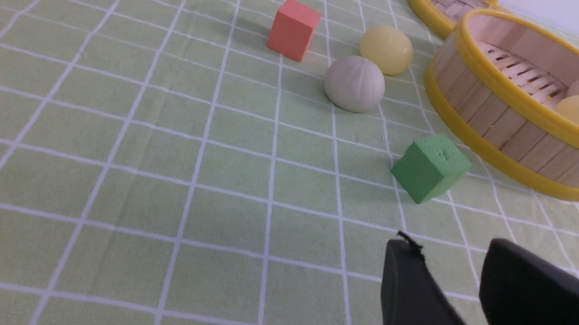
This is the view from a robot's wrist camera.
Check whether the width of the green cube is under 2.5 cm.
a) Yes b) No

b) No

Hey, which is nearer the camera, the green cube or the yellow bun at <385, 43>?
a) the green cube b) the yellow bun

a) the green cube

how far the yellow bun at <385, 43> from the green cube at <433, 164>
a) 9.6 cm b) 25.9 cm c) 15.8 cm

c) 15.8 cm

